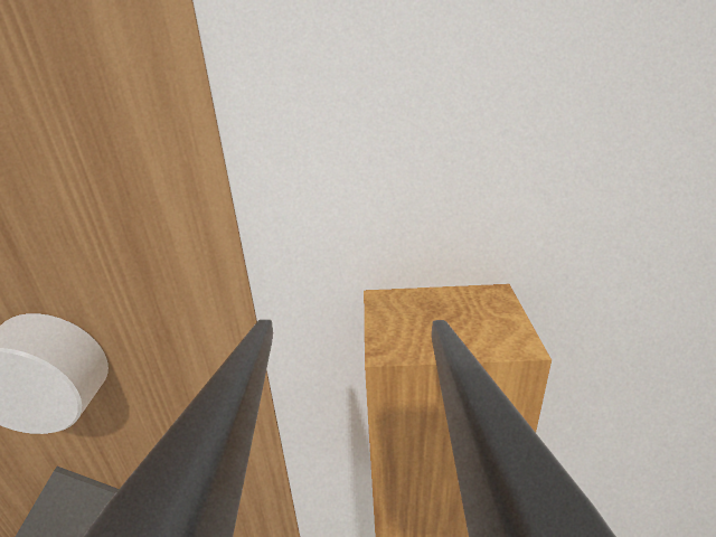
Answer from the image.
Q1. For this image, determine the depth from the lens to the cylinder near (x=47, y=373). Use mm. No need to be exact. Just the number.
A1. 174

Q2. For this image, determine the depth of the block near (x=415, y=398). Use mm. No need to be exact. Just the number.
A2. 152

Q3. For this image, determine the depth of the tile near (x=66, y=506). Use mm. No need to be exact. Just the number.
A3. 255

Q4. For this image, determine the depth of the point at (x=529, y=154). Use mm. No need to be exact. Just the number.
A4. 156

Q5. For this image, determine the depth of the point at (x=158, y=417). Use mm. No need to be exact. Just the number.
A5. 222

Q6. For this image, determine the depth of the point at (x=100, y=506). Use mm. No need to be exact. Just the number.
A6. 255

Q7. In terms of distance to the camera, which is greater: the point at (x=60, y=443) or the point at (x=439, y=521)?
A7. point at (x=60, y=443)

